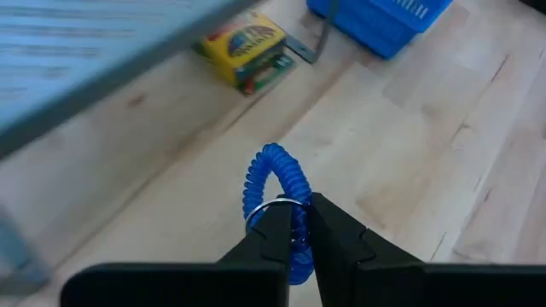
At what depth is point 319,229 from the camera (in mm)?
84

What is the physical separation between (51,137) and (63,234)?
0.285ft

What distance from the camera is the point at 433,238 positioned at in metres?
0.24

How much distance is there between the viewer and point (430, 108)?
30.0 centimetres

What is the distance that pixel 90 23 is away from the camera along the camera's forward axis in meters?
0.12

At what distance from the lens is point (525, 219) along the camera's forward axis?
0.26 m

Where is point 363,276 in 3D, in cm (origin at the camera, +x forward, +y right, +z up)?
(5.5, 1.8, -2.4)

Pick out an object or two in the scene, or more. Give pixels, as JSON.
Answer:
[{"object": "blue coiled band", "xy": [273, 192]}]

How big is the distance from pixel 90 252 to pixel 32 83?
0.15m

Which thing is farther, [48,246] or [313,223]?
[48,246]

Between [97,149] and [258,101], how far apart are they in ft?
0.49

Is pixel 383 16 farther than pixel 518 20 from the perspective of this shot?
No

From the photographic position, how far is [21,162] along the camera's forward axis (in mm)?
224

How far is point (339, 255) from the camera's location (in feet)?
0.22

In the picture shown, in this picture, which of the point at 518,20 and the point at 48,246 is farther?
the point at 518,20

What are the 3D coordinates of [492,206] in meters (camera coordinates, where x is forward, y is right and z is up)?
(0.259, 0.206, -0.048)

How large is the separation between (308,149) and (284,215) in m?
0.18

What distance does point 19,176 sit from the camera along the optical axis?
0.718 feet
